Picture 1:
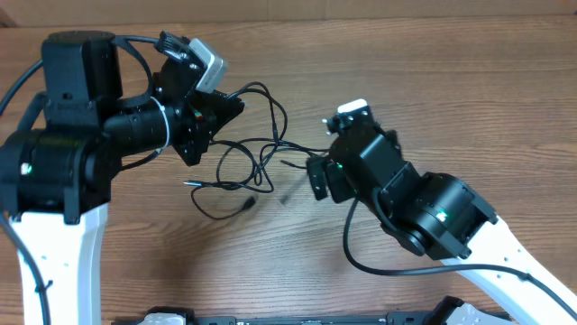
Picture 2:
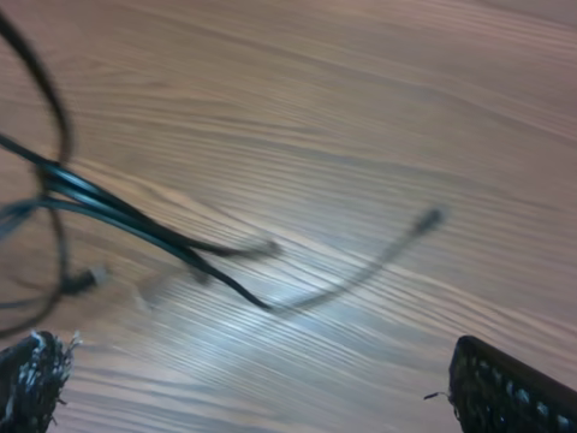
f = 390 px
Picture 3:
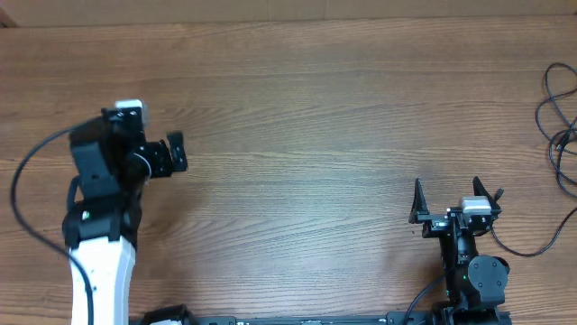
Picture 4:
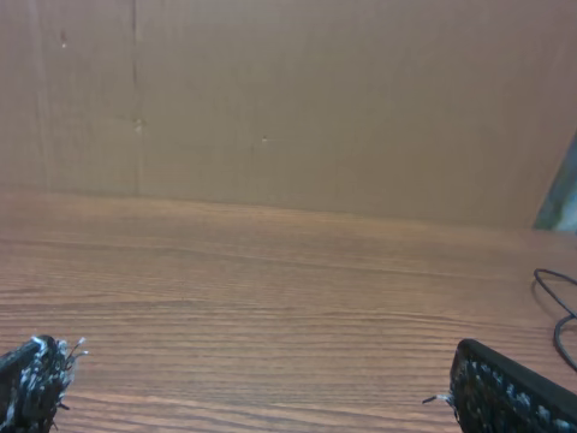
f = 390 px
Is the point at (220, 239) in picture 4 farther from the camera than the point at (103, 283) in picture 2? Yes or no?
Yes.

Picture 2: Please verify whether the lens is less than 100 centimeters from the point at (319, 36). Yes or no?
Yes.

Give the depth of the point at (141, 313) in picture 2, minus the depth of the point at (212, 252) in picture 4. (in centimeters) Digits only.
-13.1

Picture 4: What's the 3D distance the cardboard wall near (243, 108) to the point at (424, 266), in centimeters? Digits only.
33.9

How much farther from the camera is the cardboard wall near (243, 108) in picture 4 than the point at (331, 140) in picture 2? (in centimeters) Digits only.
14.2

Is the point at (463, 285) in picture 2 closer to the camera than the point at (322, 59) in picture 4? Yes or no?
Yes.

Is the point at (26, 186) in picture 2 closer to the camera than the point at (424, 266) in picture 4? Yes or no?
Yes.

